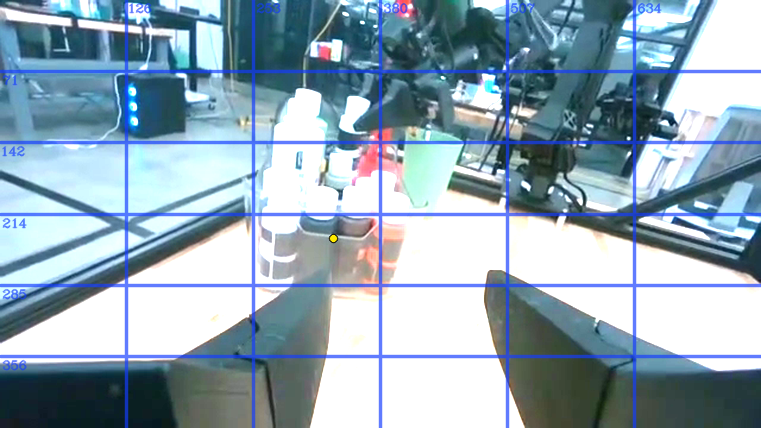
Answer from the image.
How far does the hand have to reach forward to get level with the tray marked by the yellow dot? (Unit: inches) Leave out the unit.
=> 8.7
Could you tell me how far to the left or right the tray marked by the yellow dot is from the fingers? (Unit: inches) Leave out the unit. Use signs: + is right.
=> -2.2
